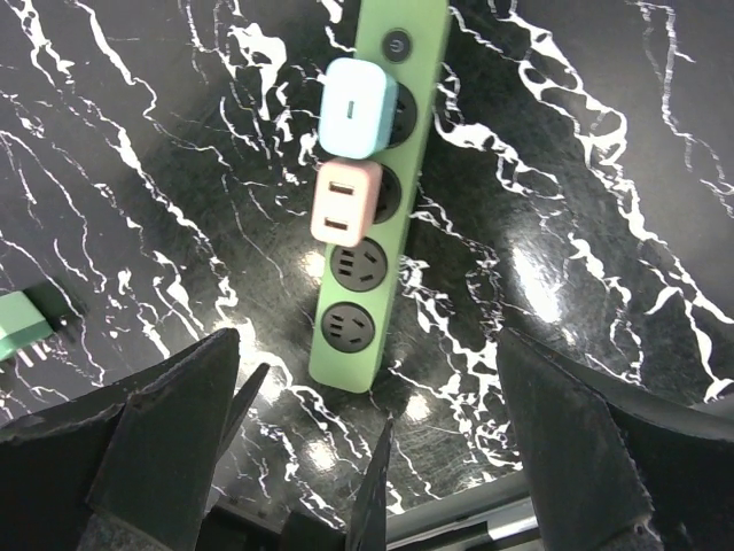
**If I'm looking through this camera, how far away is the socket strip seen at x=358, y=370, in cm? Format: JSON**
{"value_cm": 30.6}

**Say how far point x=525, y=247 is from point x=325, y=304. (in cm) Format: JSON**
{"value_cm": 13.5}

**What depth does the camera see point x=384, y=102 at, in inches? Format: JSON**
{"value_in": 8.2}

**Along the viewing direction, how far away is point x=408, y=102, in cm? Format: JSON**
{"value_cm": 24.4}

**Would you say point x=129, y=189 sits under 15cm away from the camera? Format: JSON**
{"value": false}

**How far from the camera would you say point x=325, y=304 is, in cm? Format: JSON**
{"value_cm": 29.6}

